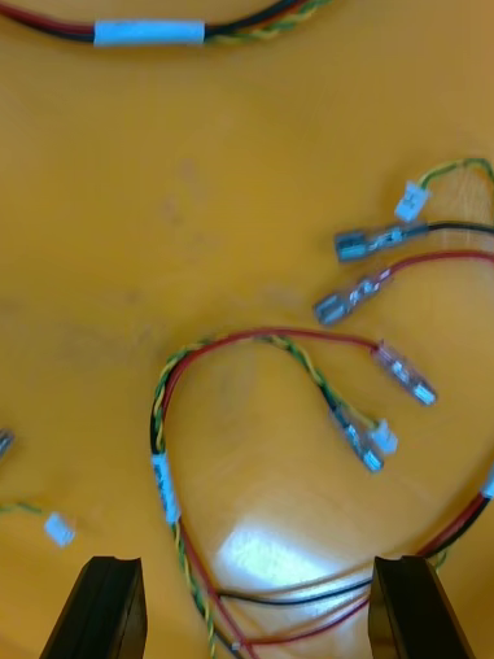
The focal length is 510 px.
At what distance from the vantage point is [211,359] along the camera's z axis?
5.51 inches

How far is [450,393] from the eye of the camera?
0.462ft

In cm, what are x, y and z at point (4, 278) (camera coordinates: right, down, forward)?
(-6.3, -1.3, 13.5)

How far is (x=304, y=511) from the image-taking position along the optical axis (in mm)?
156

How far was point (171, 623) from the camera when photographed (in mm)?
172

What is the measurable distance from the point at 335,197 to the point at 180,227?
0.128 feet

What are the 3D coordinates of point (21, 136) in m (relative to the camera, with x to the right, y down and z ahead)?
(-0.054, -0.046, 0.123)

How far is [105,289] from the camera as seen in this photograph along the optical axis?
13.5 centimetres

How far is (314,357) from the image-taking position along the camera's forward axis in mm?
139

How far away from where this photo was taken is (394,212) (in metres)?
0.125

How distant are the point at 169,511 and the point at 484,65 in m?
0.142

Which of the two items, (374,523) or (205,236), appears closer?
(205,236)

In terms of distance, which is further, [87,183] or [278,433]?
[278,433]

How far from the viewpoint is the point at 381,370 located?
0.138m

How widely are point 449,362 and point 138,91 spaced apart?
105 millimetres

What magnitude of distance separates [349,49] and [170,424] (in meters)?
0.106

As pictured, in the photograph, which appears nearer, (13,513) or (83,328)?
(83,328)

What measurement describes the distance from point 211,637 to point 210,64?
0.567 ft

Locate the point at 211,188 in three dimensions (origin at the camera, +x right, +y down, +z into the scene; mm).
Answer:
(-9, -34, 125)

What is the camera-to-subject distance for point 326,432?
0.146 metres

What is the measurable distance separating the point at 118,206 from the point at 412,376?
88 millimetres
